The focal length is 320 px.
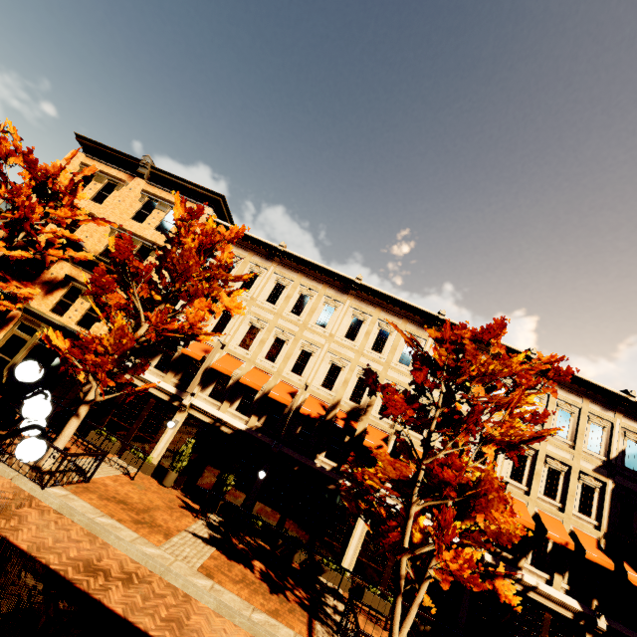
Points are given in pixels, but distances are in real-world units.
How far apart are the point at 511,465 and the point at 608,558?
181 inches

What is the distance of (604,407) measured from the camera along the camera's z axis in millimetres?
16453

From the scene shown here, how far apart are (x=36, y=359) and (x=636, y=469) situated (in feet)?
100

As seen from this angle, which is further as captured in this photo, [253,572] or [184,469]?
[184,469]

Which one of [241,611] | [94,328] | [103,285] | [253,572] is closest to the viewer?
[241,611]

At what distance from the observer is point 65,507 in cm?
865

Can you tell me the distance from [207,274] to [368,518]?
376 inches

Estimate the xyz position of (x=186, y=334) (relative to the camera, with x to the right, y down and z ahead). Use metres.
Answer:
(-5.25, 0.65, 12.67)

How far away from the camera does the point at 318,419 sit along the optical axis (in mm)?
15047

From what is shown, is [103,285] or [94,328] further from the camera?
[94,328]

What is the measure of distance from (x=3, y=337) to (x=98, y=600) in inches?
655

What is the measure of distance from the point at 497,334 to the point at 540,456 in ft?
29.9

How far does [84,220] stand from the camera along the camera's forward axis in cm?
1745

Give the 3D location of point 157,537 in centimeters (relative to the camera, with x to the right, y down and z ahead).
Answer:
(-485, 663, 962)

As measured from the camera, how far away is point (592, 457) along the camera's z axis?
15711mm

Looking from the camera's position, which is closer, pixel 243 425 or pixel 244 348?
pixel 243 425

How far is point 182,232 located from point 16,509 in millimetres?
9234

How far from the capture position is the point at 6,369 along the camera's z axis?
16.2 metres

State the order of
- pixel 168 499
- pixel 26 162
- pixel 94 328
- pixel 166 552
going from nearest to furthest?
1. pixel 166 552
2. pixel 168 499
3. pixel 26 162
4. pixel 94 328

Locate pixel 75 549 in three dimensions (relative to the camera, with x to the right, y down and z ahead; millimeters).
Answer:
(-5713, 5432, 7477)

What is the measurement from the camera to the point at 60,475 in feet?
33.6

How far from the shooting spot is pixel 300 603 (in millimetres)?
10148

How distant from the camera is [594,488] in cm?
1520
